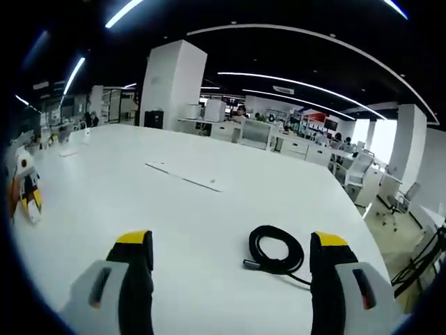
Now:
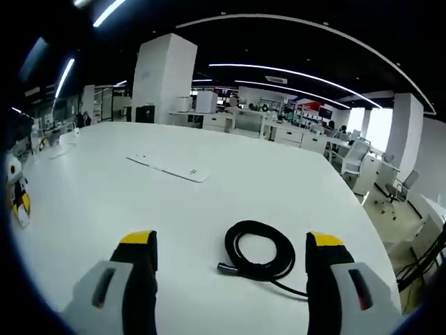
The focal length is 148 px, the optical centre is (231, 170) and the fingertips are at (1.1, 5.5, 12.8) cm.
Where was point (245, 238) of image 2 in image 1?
[264, 240]
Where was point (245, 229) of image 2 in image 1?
[263, 233]
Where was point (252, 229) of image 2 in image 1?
[269, 233]
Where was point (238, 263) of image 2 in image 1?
[259, 259]
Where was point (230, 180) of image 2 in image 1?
[246, 190]
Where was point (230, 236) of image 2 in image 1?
[252, 237]
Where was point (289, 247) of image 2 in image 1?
[299, 249]
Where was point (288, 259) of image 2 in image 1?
[298, 258]
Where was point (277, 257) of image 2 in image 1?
[289, 255]
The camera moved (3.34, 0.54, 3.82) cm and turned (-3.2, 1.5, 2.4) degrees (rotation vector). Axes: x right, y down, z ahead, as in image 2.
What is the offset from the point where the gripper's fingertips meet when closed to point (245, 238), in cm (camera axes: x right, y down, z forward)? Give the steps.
In image 1: (264, 240)
Lens distortion: too large to triangulate
Estimated depth ≈ 19.8 cm
Right of the camera ≈ 2.1 cm
Down from the camera ≈ 9.9 cm
Offset = (right, down, depth) - fingertips = (2.1, 9.9, 19.8) - (1.1, 5.5, 12.8) = (1.0, 4.4, 7.0) cm
Between the fingers? no
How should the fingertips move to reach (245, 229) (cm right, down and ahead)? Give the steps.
In image 1: (263, 233)
Lens distortion: too large to triangulate
Estimated depth ≈ 20.1 cm
Right of the camera ≈ 2.1 cm
Down from the camera ≈ 8.6 cm
Offset = (right, down, depth) - fingertips = (2.1, 8.6, 20.1) - (1.1, 5.5, 12.8) = (1.0, 3.1, 7.3) cm
Between the fingers? no
